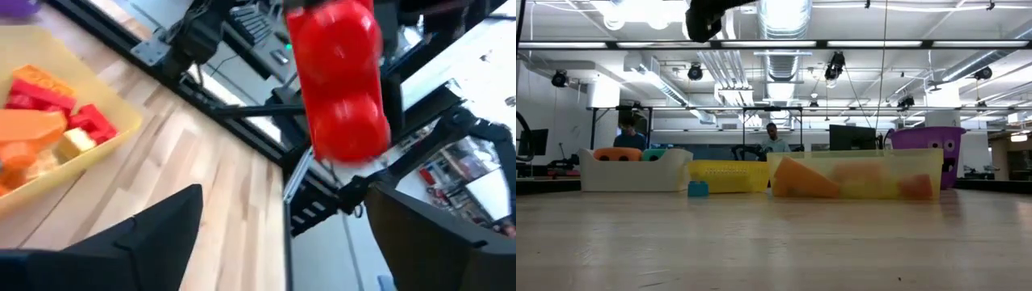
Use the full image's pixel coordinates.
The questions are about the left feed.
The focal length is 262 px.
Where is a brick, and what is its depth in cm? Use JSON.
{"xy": [339, 81], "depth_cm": 8.5}
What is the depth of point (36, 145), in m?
0.268
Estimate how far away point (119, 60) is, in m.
0.515
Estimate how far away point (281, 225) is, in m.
0.549
